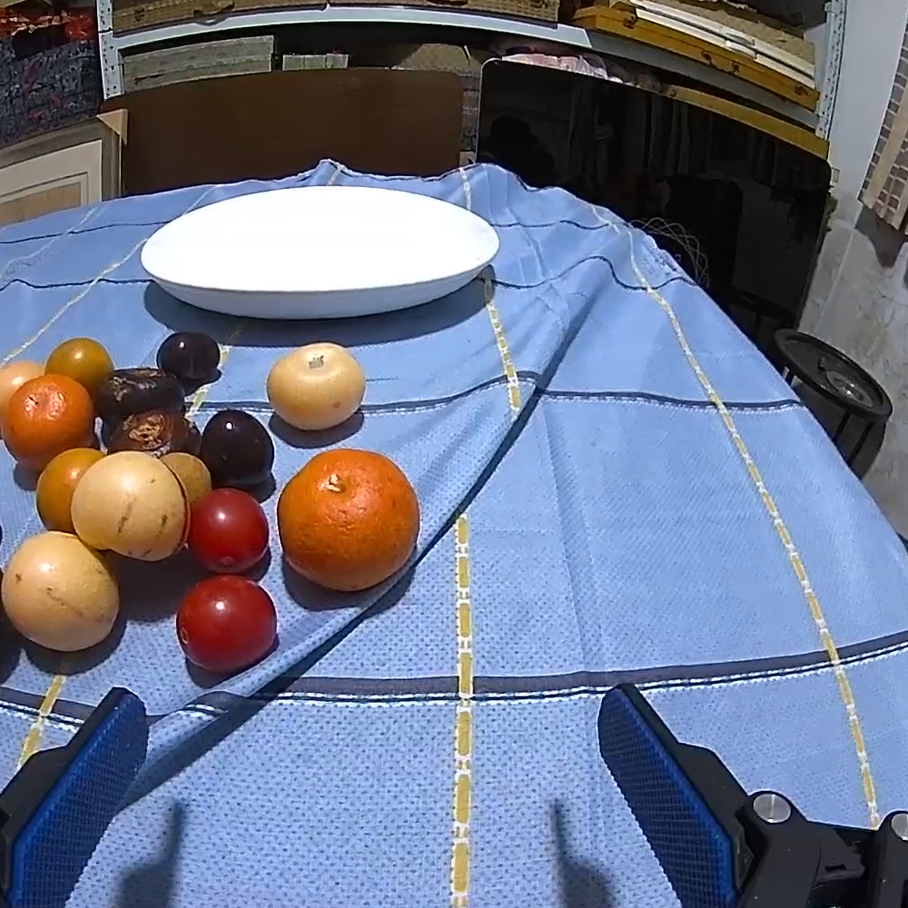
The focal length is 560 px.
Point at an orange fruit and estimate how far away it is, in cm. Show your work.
Pixel: (350, 510)
Edges: (277, 519), (419, 519)
Size in pixels = 419 - 277 = 142 px
Real size ≈ 4.5 cm
Depth = focal length · real size / size in pixels = 560 · 4.5 / 142 = 17.7 cm
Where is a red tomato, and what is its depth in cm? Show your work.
Pixel: (228, 617)
Edges: (180, 641), (273, 604)
Size in pixels = √((273 - 180)² + (641 - 604)²) = 100 px
Real size ≈ 3.0 cm
Depth = focal length · real size / size in pixels = 560 · 3.0 / 100 = 16.8 cm
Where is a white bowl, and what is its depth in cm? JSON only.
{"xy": [309, 252], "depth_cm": 39.8}
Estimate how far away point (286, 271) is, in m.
0.374
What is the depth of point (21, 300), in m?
0.378
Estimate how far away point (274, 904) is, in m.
0.122
